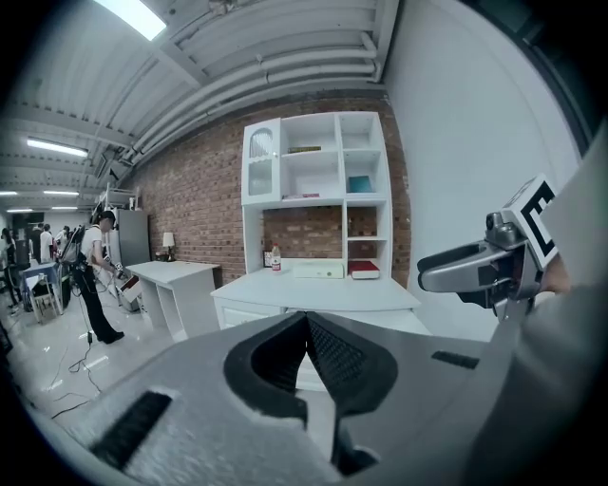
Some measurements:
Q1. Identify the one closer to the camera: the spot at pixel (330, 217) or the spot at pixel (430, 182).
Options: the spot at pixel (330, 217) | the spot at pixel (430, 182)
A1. the spot at pixel (430, 182)

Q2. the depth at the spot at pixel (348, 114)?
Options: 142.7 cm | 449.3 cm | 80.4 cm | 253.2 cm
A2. 80.4 cm

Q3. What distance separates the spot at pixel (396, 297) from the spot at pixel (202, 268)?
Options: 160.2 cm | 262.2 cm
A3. 160.2 cm

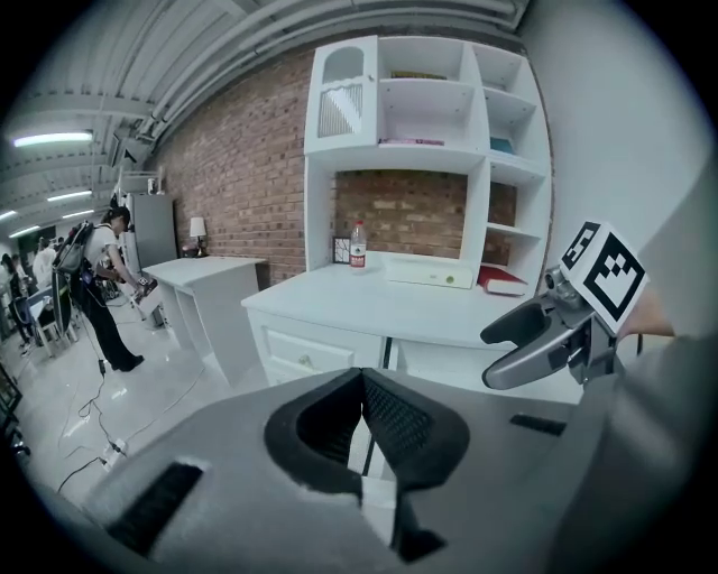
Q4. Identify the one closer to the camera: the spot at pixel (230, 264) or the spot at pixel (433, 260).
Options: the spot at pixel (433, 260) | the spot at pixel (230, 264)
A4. the spot at pixel (433, 260)

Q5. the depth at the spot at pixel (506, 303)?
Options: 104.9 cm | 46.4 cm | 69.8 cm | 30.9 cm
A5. 46.4 cm

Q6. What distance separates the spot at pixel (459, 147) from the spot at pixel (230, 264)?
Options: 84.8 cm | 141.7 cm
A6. 141.7 cm

